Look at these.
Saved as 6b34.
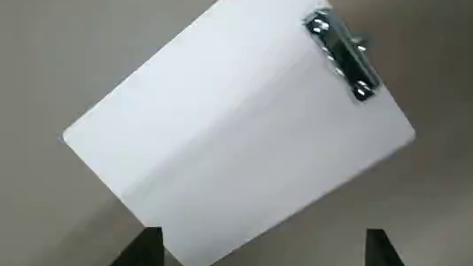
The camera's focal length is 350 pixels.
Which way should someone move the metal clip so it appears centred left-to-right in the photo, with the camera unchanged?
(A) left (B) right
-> A
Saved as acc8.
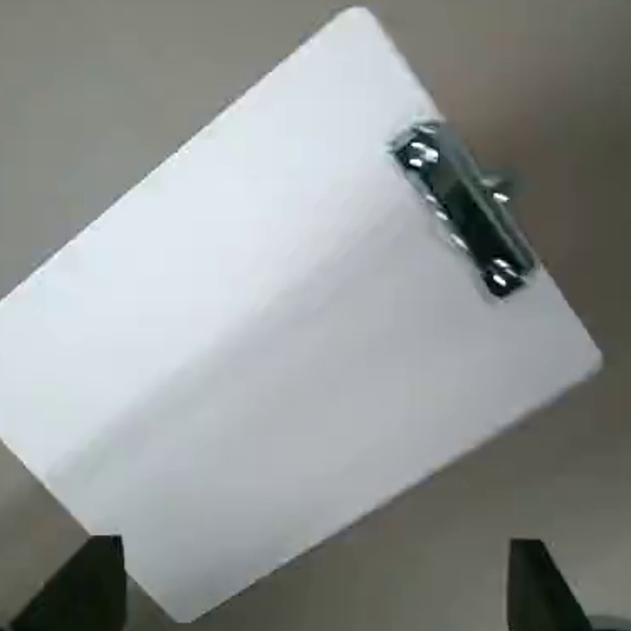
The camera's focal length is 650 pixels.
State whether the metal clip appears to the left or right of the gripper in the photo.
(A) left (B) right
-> B
